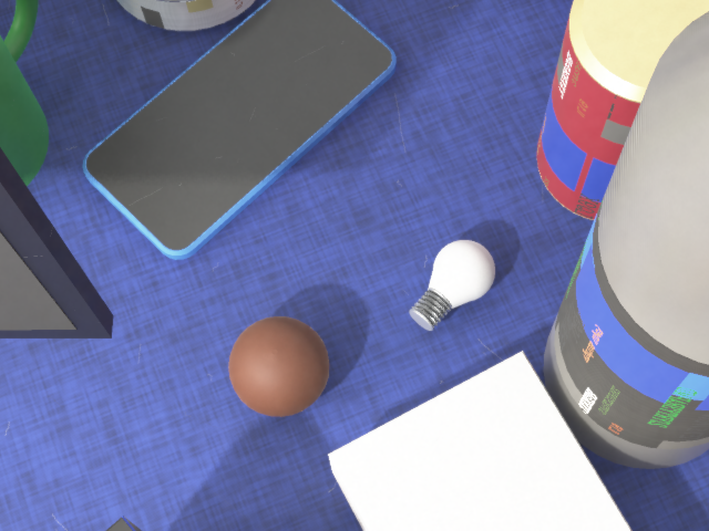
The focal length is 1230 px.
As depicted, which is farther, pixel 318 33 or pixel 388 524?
pixel 318 33

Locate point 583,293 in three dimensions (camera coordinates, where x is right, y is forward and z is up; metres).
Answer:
(0.081, 0.431, -0.010)

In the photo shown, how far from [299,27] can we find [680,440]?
0.271m

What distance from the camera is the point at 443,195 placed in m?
0.574

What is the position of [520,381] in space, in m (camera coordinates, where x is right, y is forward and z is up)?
(0.068, 0.500, -0.047)

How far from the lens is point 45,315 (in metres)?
0.390

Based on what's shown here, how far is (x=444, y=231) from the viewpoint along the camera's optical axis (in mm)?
567

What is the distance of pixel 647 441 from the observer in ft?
1.581

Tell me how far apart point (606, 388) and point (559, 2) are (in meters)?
0.236

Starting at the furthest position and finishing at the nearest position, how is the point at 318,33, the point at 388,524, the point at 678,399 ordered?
the point at 318,33, the point at 388,524, the point at 678,399

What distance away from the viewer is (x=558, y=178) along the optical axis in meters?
0.548

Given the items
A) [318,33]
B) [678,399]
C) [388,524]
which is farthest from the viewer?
[318,33]

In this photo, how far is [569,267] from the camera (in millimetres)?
559

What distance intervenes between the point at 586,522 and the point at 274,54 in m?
0.267

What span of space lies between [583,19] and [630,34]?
0.019m

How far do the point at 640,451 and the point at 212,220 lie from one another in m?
0.216

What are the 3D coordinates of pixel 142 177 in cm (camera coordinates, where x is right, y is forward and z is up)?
(-9.8, 57.3, 4.1)

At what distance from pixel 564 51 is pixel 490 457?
0.164 metres

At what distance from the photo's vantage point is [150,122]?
583mm

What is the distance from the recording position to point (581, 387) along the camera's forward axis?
0.479 metres

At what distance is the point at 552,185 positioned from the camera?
56.0 cm

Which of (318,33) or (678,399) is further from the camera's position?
(318,33)
